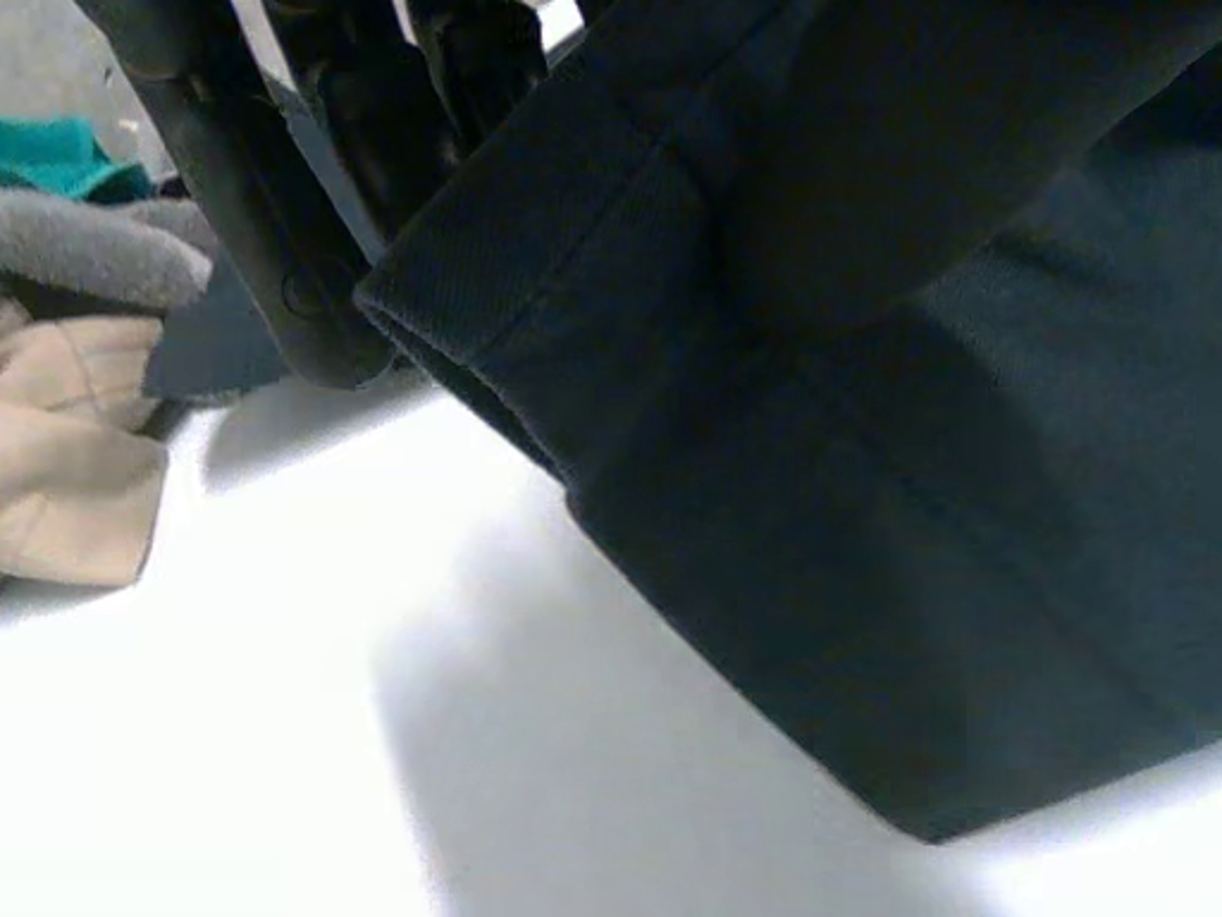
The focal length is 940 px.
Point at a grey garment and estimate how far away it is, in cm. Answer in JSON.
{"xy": [125, 259], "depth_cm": 32.3}
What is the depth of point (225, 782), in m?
0.21
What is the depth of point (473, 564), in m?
0.23
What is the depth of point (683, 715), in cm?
17.5
